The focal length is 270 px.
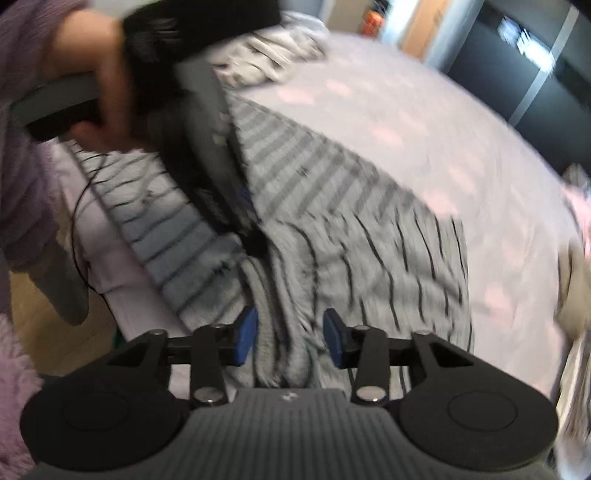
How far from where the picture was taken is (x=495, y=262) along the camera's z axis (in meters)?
0.309

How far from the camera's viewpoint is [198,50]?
3.95 inches

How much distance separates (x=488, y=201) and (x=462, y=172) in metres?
0.073

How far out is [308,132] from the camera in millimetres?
327

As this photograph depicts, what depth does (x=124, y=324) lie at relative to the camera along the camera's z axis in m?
0.173

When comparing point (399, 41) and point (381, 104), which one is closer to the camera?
point (381, 104)

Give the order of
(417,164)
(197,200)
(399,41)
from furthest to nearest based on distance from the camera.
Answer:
(399,41) > (417,164) > (197,200)

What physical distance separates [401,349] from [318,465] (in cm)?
5.7

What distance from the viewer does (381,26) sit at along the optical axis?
8.311ft

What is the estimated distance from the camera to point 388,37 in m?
2.561

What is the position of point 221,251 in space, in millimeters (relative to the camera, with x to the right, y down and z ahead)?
(-55, 1, 207)

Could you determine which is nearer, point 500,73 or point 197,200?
point 197,200

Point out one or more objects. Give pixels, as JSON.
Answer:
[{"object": "thin black cable", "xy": [73, 229]}]

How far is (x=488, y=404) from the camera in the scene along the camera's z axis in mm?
45

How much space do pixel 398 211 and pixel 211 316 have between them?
0.208 meters

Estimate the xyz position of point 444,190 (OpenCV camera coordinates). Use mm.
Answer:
(228, -89, 368)

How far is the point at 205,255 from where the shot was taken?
0.663 feet

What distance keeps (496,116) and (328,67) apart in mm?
1018
